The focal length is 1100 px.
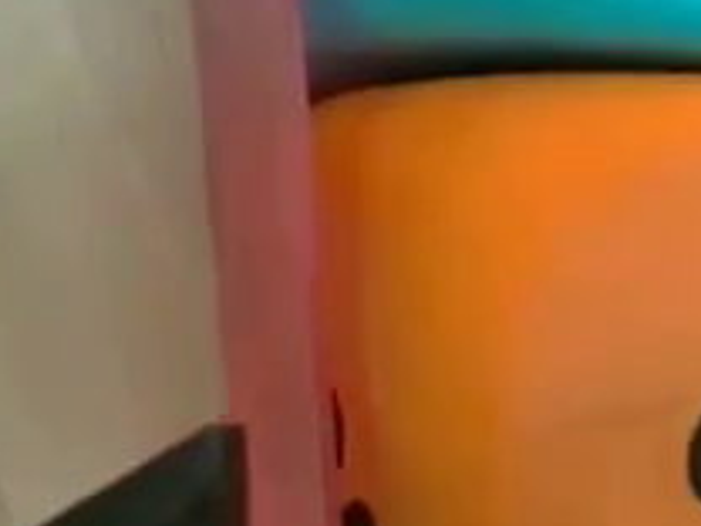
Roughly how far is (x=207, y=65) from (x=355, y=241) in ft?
0.143

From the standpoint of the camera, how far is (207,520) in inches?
3.50

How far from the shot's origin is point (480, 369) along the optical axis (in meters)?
0.131

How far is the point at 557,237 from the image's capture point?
130 millimetres

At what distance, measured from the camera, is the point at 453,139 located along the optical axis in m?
0.137

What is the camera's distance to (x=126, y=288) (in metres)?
0.165

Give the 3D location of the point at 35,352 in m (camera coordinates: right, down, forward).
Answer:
(-0.044, 0.013, 0.160)

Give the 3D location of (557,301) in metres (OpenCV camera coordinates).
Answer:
(0.025, 0.005, 0.129)

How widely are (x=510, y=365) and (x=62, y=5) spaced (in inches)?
3.38

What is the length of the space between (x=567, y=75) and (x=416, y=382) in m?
0.045

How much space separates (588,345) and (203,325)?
6.5 centimetres

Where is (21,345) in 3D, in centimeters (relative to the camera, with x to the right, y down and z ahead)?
(-4.6, 1.2, 16.0)

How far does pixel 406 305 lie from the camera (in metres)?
0.135

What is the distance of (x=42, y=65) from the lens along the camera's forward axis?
163 millimetres

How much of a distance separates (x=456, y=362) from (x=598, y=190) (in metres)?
0.027

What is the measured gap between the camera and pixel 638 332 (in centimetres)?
13.2

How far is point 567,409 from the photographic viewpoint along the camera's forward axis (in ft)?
0.426

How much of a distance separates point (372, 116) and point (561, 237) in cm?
3.1
